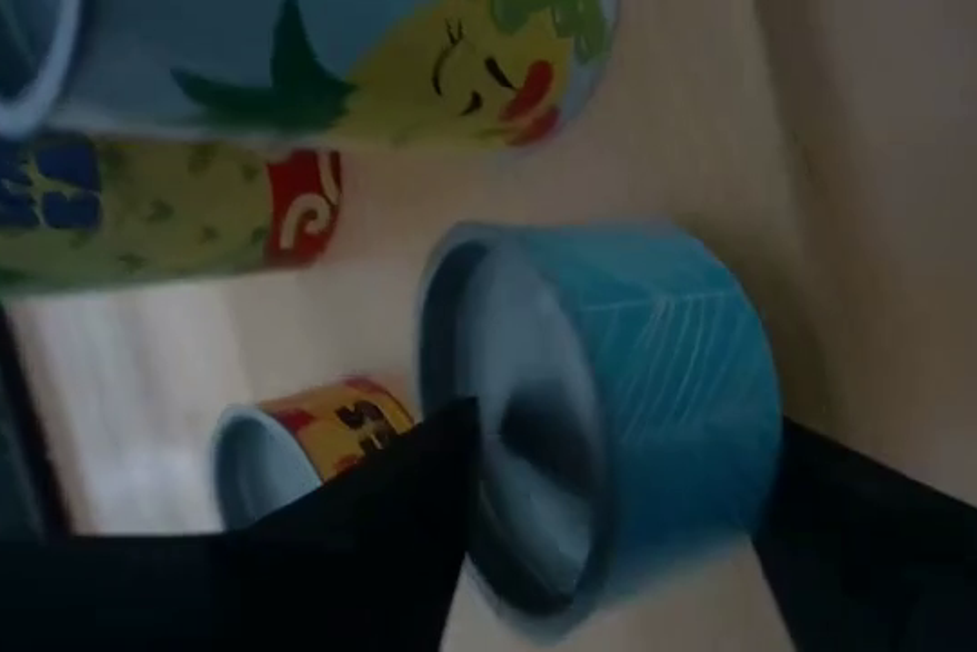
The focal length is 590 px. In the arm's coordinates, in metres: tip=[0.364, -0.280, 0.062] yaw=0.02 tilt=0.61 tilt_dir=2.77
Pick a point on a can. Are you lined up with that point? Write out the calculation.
Can: at (339, 73)
Spot straight below the gripper: (618, 434)
Gap right in the image ≈ -0.020 m
Gap up in the image ≈ 0.057 m
Image right, in the arm's axes = (cos(yaw), sin(yaw)) = (cos(0.02), sin(0.02)) = (1.000, 0.020)
Image up, in the arm's axes = (-sin(yaw), cos(yaw)) = (-0.020, 1.000)
Move = gap right * image right + gap up * image up = -0.020 * (1.000, 0.020) + 0.057 * (-0.020, 1.000) = (-0.021, 0.057) m
New position = tip + move = (0.364, -0.280) + (-0.021, 0.057) = (0.343, -0.223) m
Distance to move = sqrt((-0.021)^2 + 0.057^2) = 0.061 m
Lined up (within 0.02 m)? 0.061 >= 0.02, so no
